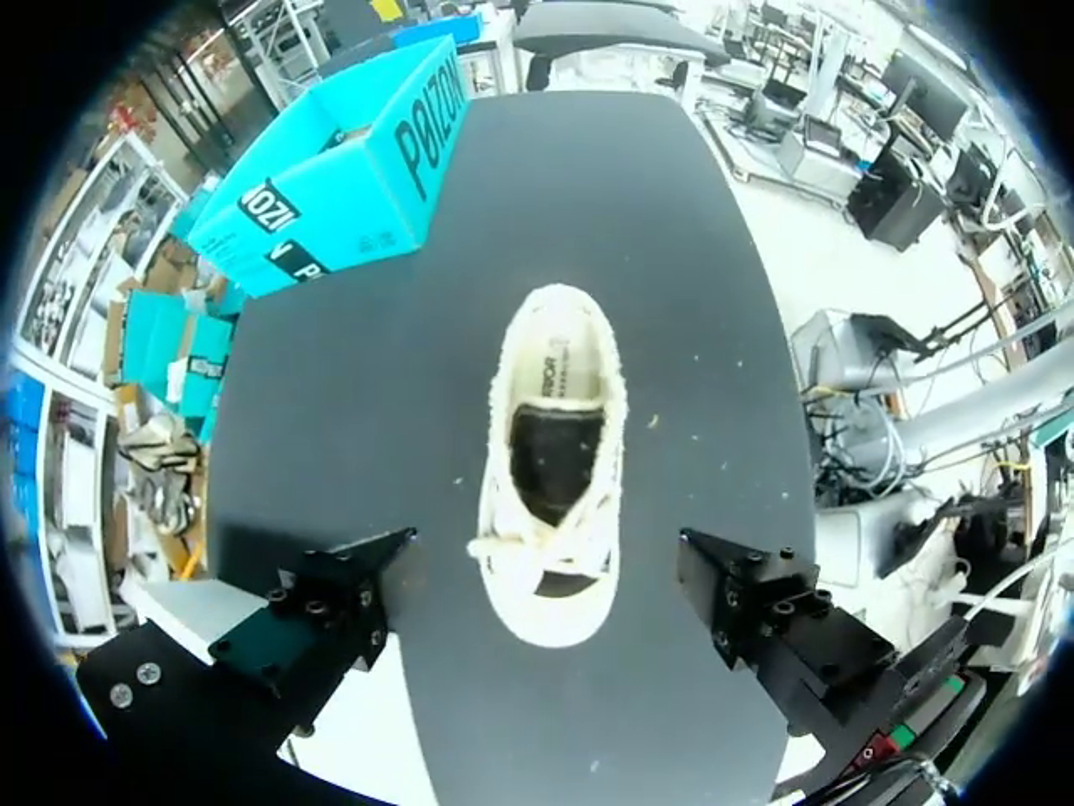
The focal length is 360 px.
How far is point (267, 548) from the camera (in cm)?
26.2
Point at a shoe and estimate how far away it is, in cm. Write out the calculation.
Pixel: (546, 546)
Opposite edges: (488, 463), (620, 470)
Size in pixels = √((620 - 488)² + (470 - 463)²) = 132 px
Real size ≈ 7.1 cm
Distance = focal length · real size / size in pixels = 360 · 7.1 / 132 = 19.4 cm
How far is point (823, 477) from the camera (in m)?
0.832
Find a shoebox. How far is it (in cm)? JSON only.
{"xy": [333, 192], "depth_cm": 23.3}
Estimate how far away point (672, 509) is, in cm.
25.9
